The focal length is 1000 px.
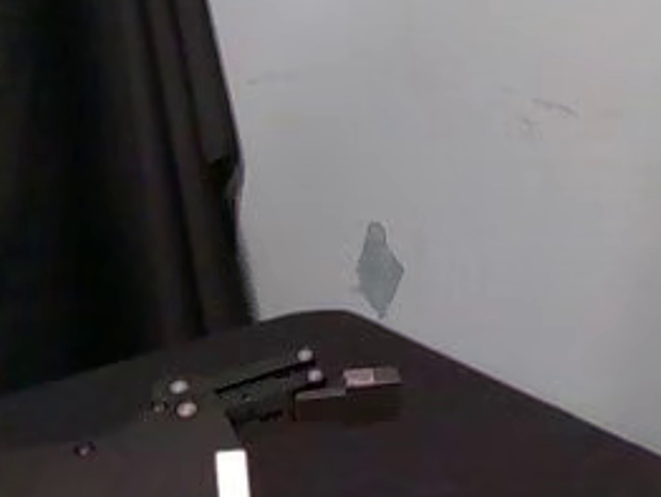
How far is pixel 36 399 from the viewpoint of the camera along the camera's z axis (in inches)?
26.50

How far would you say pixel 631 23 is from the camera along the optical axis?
1.566 feet

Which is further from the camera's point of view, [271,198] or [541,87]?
[271,198]

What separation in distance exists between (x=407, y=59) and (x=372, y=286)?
190 millimetres

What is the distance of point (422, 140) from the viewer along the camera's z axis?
659 mm

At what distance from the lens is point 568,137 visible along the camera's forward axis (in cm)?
52.7

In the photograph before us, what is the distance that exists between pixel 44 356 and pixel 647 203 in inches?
24.16

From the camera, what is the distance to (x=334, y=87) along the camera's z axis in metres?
0.743

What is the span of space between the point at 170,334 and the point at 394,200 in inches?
11.18

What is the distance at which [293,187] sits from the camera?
2.740 ft

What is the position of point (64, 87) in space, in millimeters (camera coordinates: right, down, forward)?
(-224, -139, 905)

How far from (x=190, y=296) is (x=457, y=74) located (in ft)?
1.254

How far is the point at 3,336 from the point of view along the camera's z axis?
35.75 inches

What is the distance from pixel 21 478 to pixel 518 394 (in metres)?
0.347

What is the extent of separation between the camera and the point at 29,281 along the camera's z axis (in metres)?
0.912

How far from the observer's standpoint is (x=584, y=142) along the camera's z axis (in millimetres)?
518

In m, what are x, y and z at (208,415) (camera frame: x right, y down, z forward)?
(-0.034, 0.048, 0.297)

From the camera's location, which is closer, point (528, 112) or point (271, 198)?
point (528, 112)

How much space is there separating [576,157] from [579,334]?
4.17 inches

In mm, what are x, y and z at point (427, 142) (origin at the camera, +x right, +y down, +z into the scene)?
(65, -70, 656)
